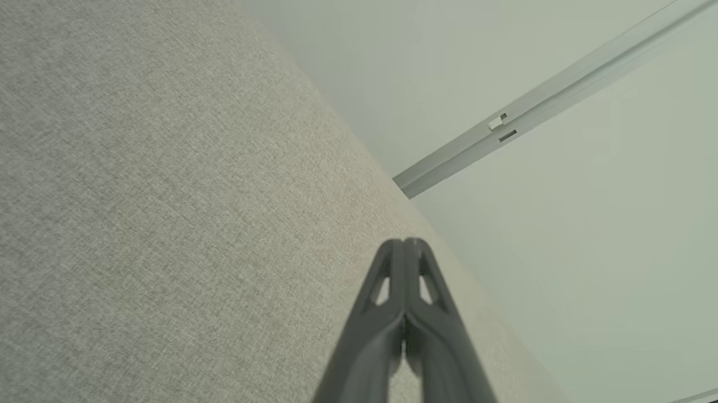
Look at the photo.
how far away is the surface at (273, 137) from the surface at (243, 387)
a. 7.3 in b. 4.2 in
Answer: a
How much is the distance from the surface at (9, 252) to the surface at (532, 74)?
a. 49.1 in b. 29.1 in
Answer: b
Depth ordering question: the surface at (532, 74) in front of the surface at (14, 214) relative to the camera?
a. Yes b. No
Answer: b
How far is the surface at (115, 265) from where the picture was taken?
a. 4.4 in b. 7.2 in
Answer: b
